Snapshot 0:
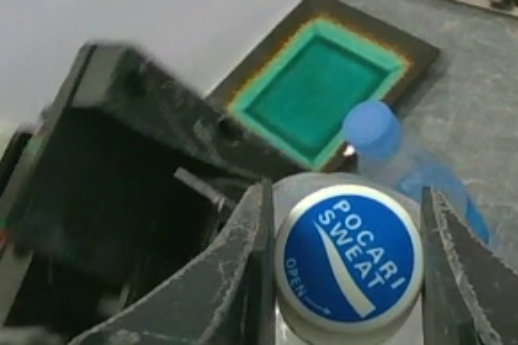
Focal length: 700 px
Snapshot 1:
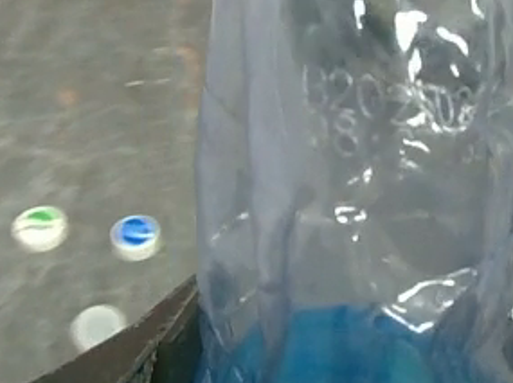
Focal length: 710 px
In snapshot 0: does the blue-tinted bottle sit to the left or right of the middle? right
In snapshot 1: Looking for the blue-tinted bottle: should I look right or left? right
